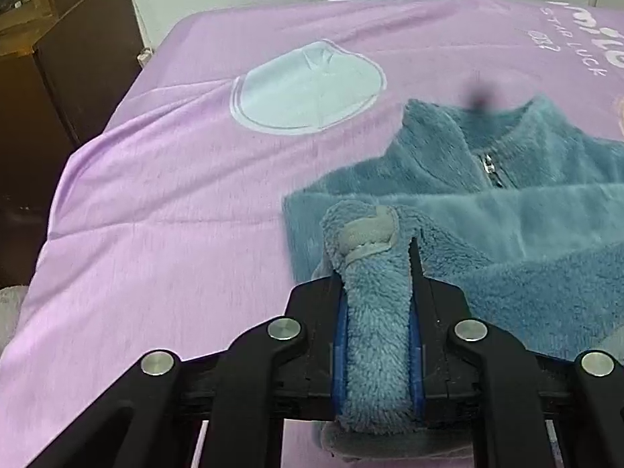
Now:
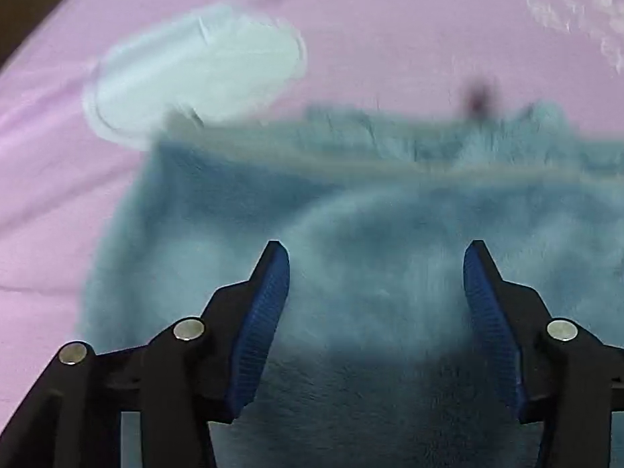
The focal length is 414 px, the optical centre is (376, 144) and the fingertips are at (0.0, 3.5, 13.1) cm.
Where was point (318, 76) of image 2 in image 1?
[396, 90]
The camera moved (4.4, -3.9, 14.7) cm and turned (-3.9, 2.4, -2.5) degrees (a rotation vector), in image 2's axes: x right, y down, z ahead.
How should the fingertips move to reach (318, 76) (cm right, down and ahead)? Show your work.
Match in image 1: (396, 90)
Lens distortion: small
With the camera's turn undone = (396, 90) rotated by (3.9, -2.4, 2.5) degrees = (382, 62)
Shift in x = 382 - 318 = 64 px
Pixels from centre = 382 - 376 = 6 px
Depth = (focal length · move right - pixels from centre · move ahead) / shift = (414 · 4.4 - 6 · 14.7) / 64 = (1821.6 - 88.2) / 64 = 1733.4 / 64 = 27.1 cm
Right of the camera = (x - centre x) · depth / focal length = (318 - 376) · 27.1 / 414 = -3.8 cm
Down from the camera = (y - centre y) · depth / focal length = (76 - 144) · 27.1 / 414 = -4.5 cm
From the fingertips = (right, down, depth) - fingertips = (-3.8, -4.5, 27.1) - (0.0, 3.5, 13.1) = (-3.8, -8.0, 14.0) cm
Is that point where the fingertips would close? no
